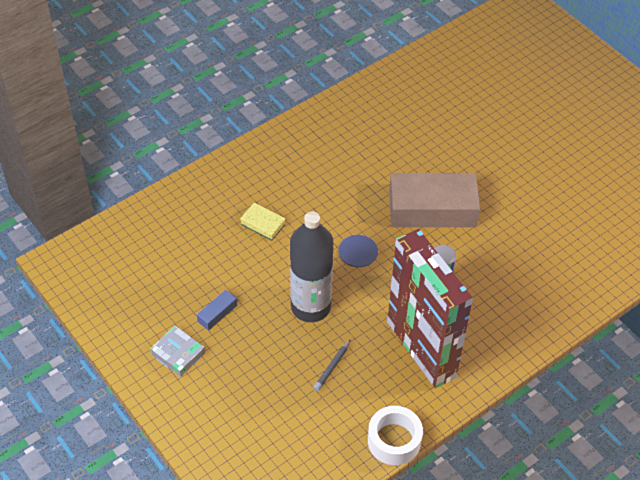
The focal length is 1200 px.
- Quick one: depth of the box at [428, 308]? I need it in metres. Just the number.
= 2.34
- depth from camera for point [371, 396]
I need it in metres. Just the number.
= 2.47
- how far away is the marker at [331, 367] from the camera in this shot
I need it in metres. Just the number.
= 2.50
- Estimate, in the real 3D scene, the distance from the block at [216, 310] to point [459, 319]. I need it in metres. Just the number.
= 0.55
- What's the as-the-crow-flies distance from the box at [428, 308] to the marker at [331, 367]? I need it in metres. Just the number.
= 0.28
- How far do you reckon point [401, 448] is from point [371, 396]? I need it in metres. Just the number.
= 0.16
